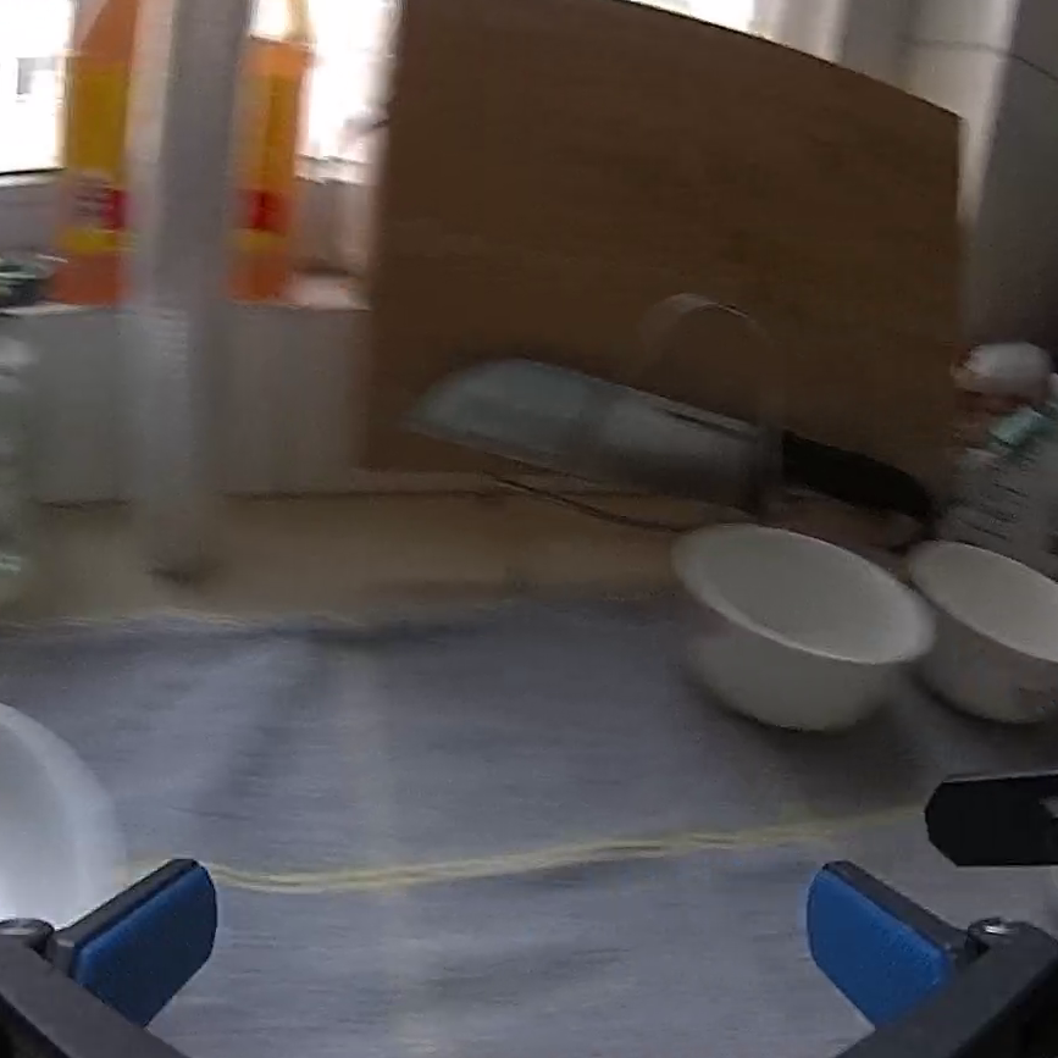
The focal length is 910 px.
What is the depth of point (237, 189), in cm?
33.1
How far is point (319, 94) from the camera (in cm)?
39.6
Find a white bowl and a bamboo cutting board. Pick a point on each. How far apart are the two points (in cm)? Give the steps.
White bowl: at (845, 630), depth ≈ 40.6 cm
Bamboo cutting board: at (587, 156), depth ≈ 38.7 cm
Gap in the image plane ≈ 25.5 cm
Depth gap = 40.6 - 38.7 = 1.9 cm
Straight-line distance = √(gap in the image plane² + depth gap²) = √(25.5² + 1.9²) = 25.6 cm
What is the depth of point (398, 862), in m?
0.28
